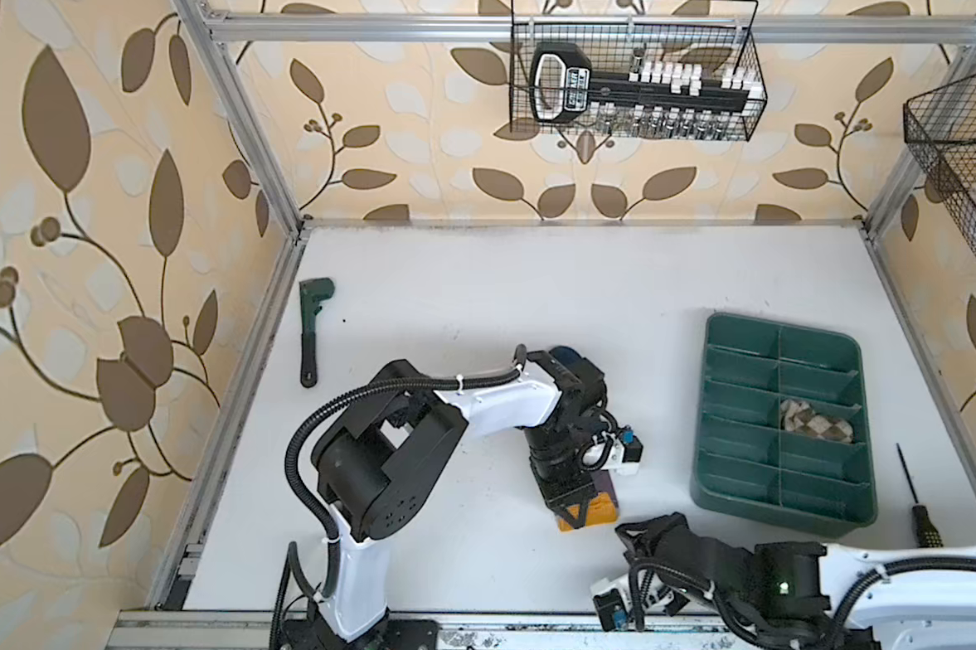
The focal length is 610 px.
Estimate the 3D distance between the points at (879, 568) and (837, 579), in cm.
4.7
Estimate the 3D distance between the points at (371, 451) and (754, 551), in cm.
40.4
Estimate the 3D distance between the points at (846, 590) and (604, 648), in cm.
34.1
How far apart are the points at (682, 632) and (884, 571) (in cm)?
34.0
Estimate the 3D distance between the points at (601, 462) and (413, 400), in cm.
31.7
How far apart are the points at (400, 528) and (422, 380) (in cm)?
13.1
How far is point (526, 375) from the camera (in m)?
0.65
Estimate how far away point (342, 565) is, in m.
0.57
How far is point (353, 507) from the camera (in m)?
0.50
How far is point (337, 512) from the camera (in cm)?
53.8
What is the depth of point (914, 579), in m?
0.52
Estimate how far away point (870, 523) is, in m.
0.78
